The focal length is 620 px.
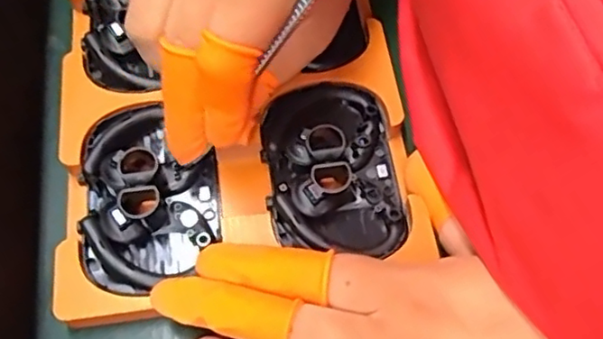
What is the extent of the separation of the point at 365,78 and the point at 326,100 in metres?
0.021

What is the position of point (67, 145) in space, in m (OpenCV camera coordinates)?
(-0.105, -0.011, 0.279)

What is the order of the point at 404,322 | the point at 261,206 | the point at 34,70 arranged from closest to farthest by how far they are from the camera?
the point at 404,322 → the point at 261,206 → the point at 34,70

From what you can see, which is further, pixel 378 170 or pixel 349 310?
pixel 378 170

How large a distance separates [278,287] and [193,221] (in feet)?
0.188

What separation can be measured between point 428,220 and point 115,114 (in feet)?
0.489

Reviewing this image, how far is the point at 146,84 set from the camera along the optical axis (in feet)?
0.974

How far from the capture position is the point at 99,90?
29.2 centimetres

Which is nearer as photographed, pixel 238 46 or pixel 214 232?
pixel 238 46

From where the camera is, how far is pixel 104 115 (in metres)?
0.286

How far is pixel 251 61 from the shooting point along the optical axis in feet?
0.719

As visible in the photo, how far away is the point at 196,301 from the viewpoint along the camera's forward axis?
23.1cm

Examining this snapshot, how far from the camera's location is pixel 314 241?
256 millimetres

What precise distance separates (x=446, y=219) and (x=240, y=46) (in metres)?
0.111

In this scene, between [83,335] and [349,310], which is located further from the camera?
[83,335]

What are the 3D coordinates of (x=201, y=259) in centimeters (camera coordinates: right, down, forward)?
(-3.9, 3.5, 24.5)

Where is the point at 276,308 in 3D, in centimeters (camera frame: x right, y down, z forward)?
(-0.9, 5.0, 22.5)

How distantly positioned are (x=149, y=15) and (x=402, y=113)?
0.393 feet

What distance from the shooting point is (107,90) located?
29.3 centimetres

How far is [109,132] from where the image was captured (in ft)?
0.926

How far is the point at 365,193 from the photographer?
0.898ft

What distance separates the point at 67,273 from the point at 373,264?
0.405ft

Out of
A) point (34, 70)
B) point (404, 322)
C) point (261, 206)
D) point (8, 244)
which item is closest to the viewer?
point (404, 322)
